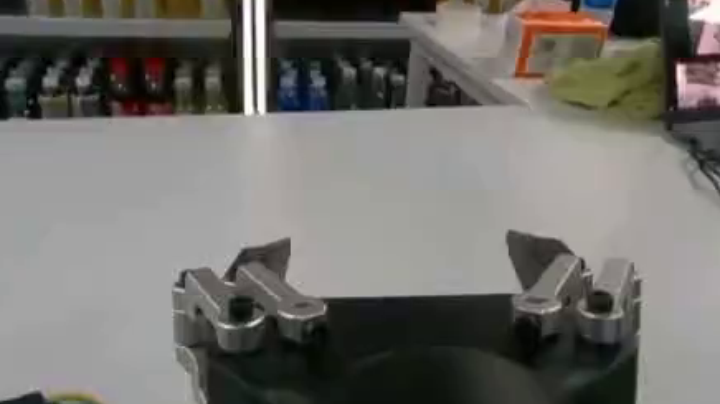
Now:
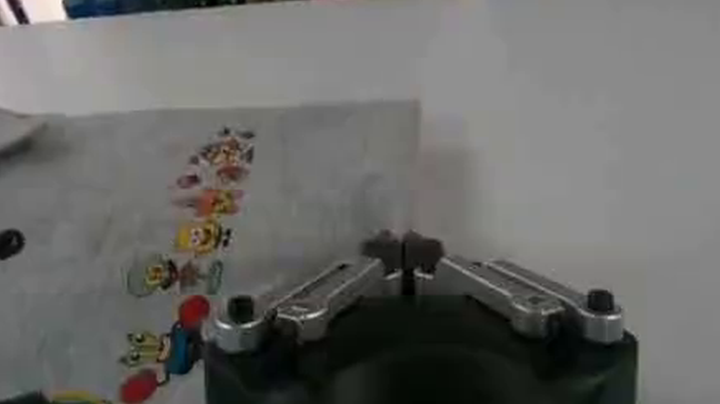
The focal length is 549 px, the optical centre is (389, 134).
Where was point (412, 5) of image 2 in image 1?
[208, 126]
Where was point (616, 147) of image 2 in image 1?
[342, 222]
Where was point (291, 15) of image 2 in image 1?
[104, 130]
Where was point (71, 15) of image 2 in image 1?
out of view
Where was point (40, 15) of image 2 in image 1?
out of view
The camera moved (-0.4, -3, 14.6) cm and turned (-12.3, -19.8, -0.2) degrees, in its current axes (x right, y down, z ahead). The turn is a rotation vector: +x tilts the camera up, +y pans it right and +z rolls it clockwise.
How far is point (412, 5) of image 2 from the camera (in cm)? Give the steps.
In image 1: (208, 126)
Lens distortion: small
Corrected for the turn = (208, 126) rotated by (12.3, 19.8, 0.2) degrees = (403, 8)
Disparity in x = 403 - 412 = -9 px, too small to triangulate
Depth ~ 45.4 cm
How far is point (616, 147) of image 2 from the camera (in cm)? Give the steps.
In image 1: (342, 222)
Lens distortion: small
Corrected for the turn = (342, 222) rotated by (12.3, 19.8, 0.2) degrees = (535, 103)
Disparity in x = 535 - 616 = -81 px
Pixels from centre = 535 - 389 = 146 px
Depth = (focal length * move right - pixels from centre * move ahead) / disparity = (549 * (-0.4) - 146 * 14.6) / (-81) = (-219.6 - 2131.6) / (-81) = -2351.2 / (-81) = 29.0 cm
